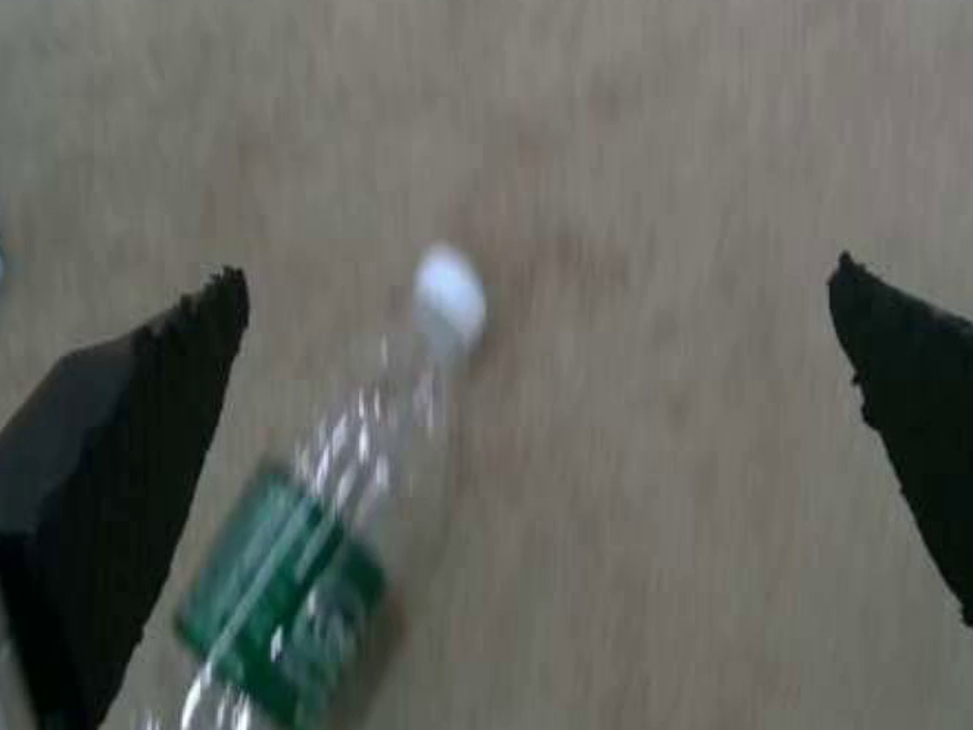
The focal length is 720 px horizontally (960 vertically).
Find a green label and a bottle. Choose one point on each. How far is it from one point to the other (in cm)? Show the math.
Green label: pixel (289, 589), depth ≈ 23.8 cm
Bottle: pixel (318, 542), depth ≈ 24.3 cm
Offset across the image ≈ 1.3 cm
Depth offset = 24.3 - 23.8 = 0.5 cm
Total distance = sqrt(offset across the image^2 + depth offset^2) = sqrt(1.3^2 + 0.5^2) = 1.4 cm
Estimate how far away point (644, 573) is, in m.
0.271
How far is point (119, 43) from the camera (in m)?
0.424
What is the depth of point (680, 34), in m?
0.351
